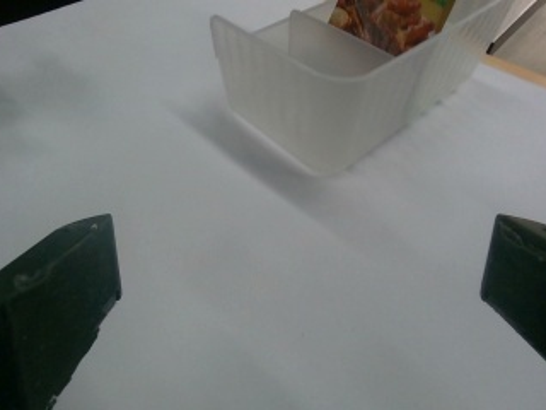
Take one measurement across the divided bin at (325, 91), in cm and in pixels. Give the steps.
Physical size ≈ 21.7 cm
Opposite edges: (227, 100), (471, 70)
Size in the image = √((471 - 227)² + (100 - 70)²) = 246 px
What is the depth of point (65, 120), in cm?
33.0
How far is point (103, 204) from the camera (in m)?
0.271
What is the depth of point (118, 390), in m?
0.195
